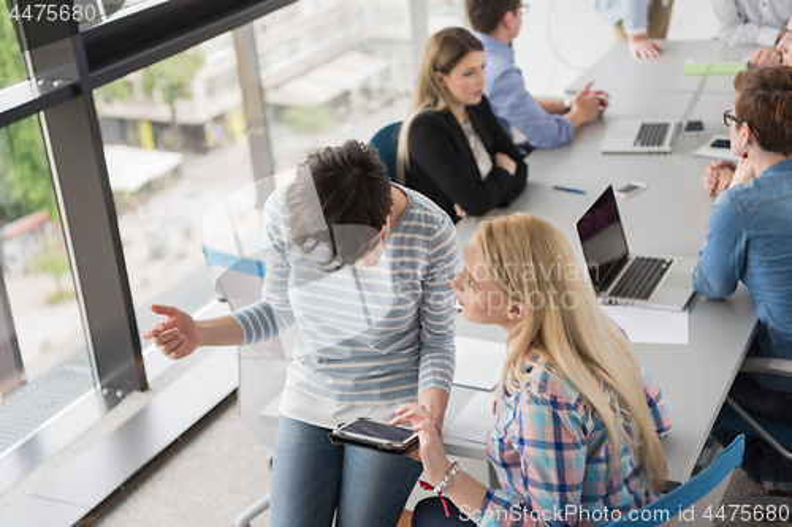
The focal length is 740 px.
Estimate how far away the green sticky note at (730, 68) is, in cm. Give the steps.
Edge pixels: (709, 68), (747, 68)
True span ~ 18.5 cm
Span in the image = 747 - 709 = 38 px
Distance from the camera = focal length * true span / span in the image = 740 * 18.5 / 38 = 360.3 cm
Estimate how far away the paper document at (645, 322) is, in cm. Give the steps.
Edge pixels: (602, 309), (688, 313)
True span ~ 22.7 cm
Span in the image = sqrt((688 - 602)**2 + (313 - 309)**2) = 86 px
Distance from the camera = focal length * true span / span in the image = 740 * 22.7 / 86 = 195.3 cm
